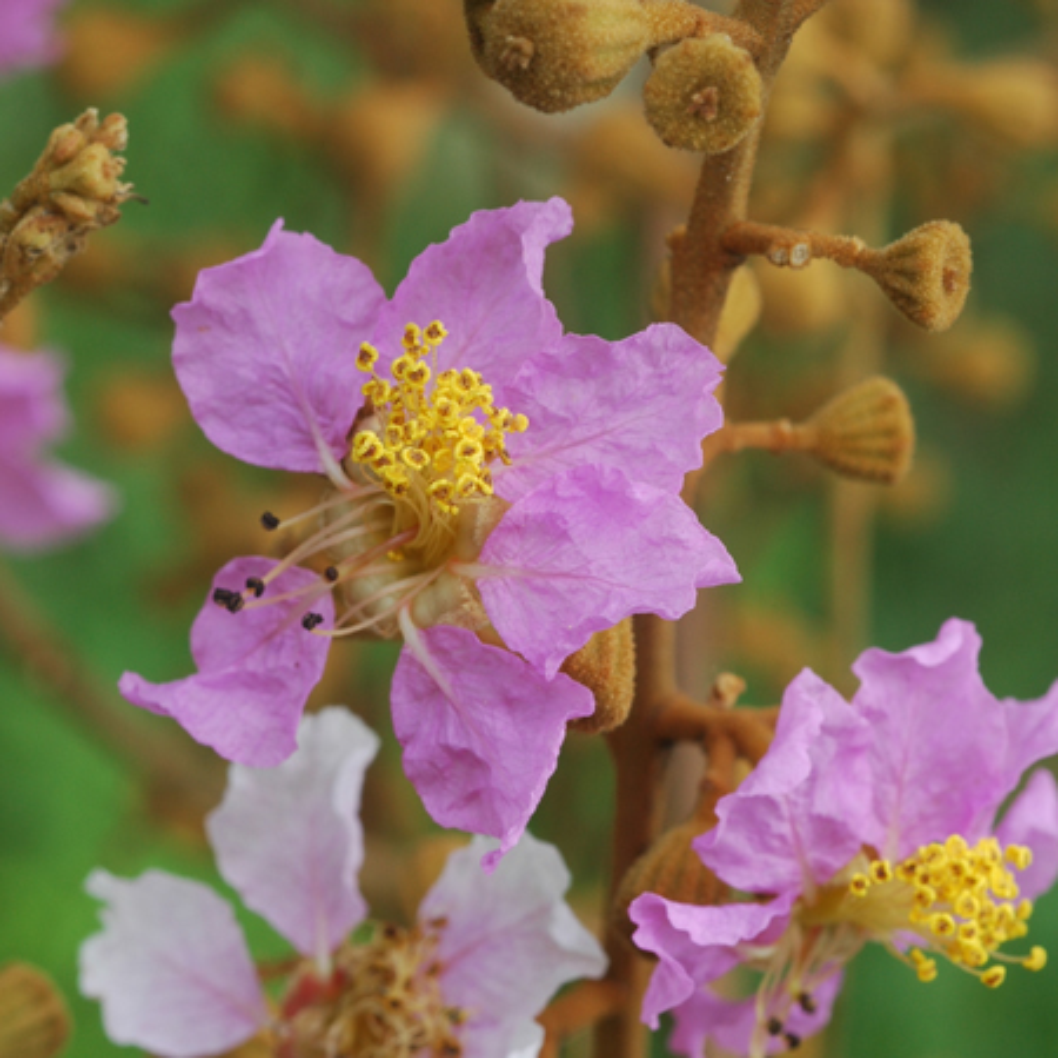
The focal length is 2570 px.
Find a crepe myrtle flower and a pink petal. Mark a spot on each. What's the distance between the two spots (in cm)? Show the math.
Crepe myrtle flower: at (440, 499), depth ≈ 15.3 cm
Pink petal: at (299, 833), depth ≈ 17.1 cm
Gap in the image plane ≈ 2.4 cm
Depth gap = 17.1 − 15.3 = 1.8 cm
Total distance = √(gap in the image plane² + depth gap²) = √(2.4² + 1.8²) = 3.0 cm
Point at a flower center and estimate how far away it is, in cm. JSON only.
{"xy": [431, 433], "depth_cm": 15.4}
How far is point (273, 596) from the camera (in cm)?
15.4
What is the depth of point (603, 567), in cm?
14.4
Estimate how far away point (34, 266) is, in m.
0.141
